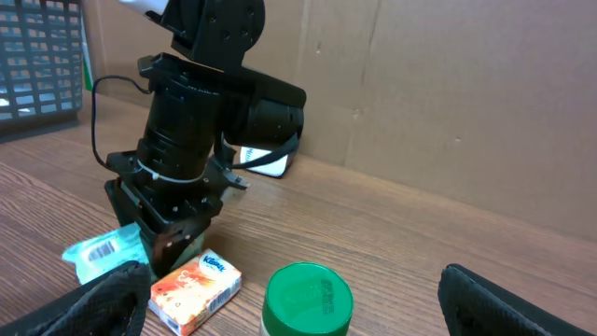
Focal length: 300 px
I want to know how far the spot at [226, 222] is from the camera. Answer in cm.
The estimated depth of the spot at [226, 222] from the camera is 42.0 cm.
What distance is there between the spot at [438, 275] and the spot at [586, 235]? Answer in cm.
A string stretched from the spot at [438, 275] to the spot at [586, 235] would measure 34.0 cm.
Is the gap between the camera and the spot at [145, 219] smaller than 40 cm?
Yes.
